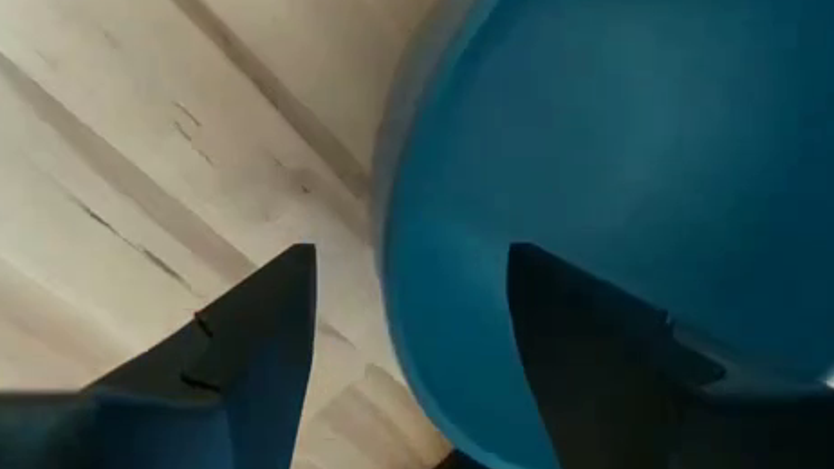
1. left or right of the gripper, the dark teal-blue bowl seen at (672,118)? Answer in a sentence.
From the hand's current position, the dark teal-blue bowl seen at (672,118) is to the right.
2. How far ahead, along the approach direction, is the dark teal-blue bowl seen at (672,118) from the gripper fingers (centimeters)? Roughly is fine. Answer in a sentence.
In the gripper's forward direction, the gap from the tips to the dark teal-blue bowl seen at (672,118) measures 9 cm.
